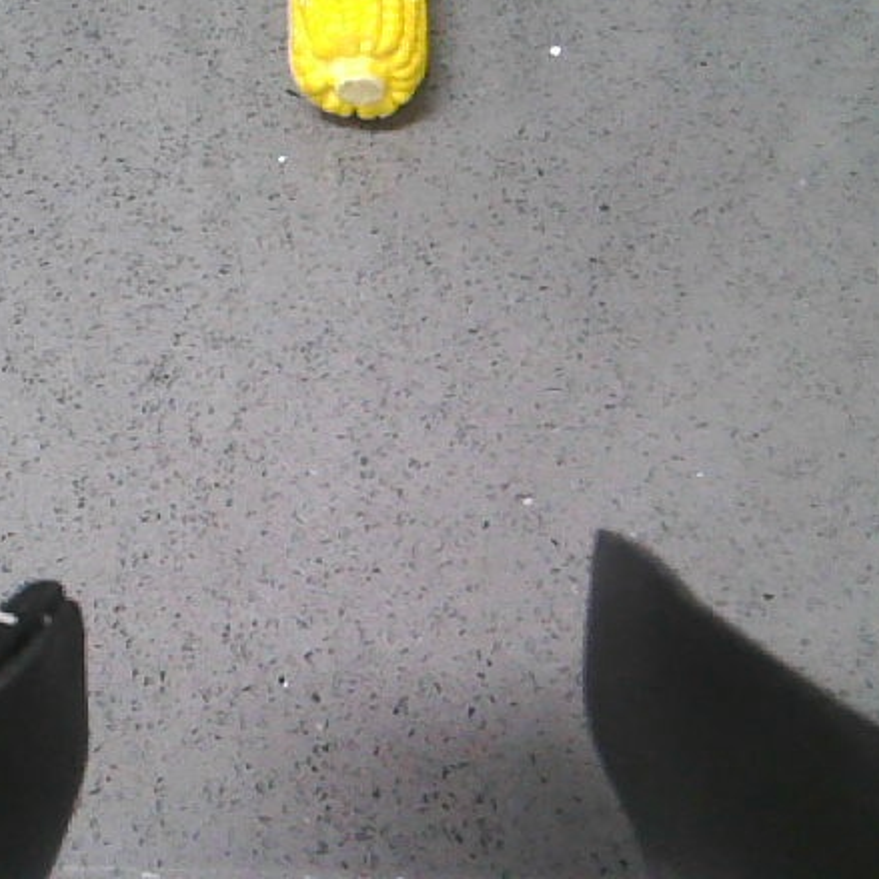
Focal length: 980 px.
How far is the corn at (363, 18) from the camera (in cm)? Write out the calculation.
Actual size ≈ 4.9 cm
Opposite edges: (289, 18), (425, 18)
Apparent size = 425 - 289 = 136 px
Distance = focal length · actual size / apparent size = 980 · 4.9 / 136 = 35.3 cm
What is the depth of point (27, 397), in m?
0.314
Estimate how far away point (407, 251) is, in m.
0.344
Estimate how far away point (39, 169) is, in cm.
36.2
